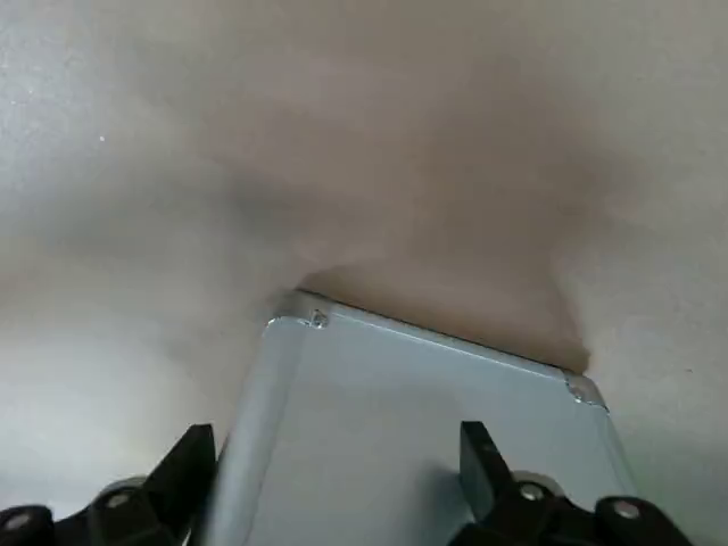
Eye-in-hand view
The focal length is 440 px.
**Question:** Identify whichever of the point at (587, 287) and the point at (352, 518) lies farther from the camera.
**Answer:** the point at (587, 287)

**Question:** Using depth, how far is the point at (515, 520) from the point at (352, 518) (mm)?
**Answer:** approx. 58mm

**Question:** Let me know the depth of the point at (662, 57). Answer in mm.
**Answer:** approx. 130mm

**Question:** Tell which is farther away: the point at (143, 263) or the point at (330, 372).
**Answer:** the point at (143, 263)

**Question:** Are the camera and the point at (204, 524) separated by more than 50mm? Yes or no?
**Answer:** yes

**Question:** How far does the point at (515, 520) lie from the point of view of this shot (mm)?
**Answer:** approx. 88mm

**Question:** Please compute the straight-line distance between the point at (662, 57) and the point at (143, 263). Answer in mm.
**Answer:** approx. 209mm

